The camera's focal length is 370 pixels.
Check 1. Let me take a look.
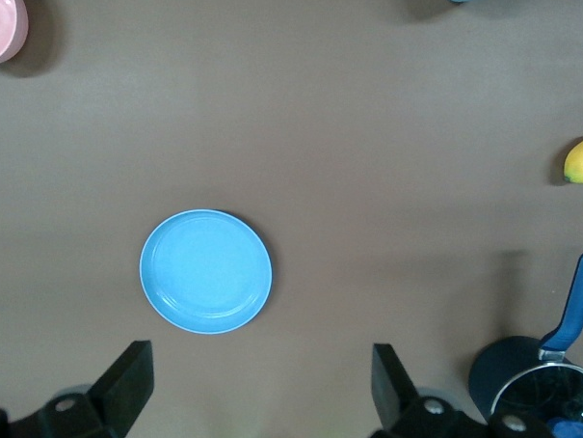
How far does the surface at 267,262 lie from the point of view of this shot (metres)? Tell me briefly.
The surface at 267,262 sits 0.560m from the camera.

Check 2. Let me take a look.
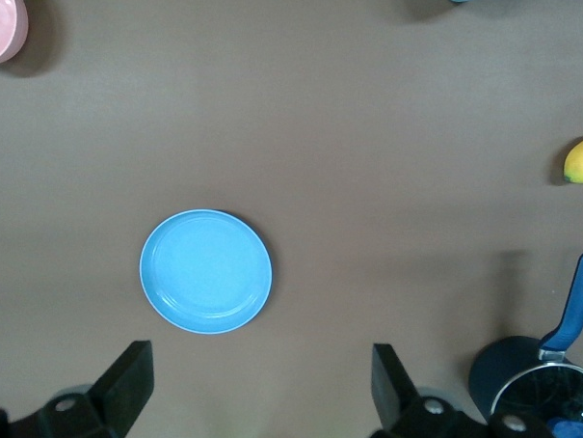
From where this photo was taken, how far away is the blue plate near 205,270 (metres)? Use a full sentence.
The camera is separated from the blue plate near 205,270 by 0.578m.

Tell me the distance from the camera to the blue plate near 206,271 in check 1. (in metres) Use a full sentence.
The camera is separated from the blue plate near 206,271 in check 1 by 0.578m.

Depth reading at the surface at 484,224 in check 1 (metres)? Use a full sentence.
The estimated depth of the surface at 484,224 in check 1 from the camera is 0.562m.

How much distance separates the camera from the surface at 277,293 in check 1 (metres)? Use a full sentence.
The distance from the camera to the surface at 277,293 in check 1 is 0.589m.

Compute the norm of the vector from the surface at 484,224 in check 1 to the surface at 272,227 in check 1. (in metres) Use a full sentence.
A straight line from the surface at 484,224 in check 1 to the surface at 272,227 in check 1 would be 0.321m long.

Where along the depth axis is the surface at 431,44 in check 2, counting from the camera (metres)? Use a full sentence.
From where the picture was taken, the surface at 431,44 in check 2 is about 0.505m away.

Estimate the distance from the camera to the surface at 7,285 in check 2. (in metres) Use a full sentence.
The picture puts the surface at 7,285 in check 2 at a depth of 0.587m.

